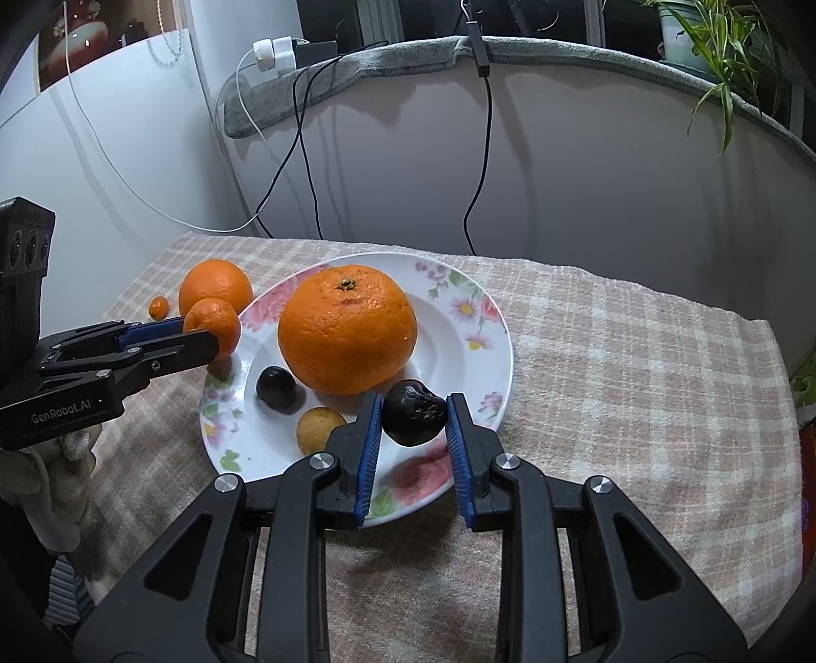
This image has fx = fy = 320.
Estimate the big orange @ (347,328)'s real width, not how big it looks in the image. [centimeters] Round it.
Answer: 7
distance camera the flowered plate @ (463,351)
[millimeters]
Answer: 167
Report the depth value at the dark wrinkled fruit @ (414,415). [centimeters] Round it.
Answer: 11
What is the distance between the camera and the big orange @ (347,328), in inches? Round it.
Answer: 5
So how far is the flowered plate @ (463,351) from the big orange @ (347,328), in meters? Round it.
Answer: 0.06
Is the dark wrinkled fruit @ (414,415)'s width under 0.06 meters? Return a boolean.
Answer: True
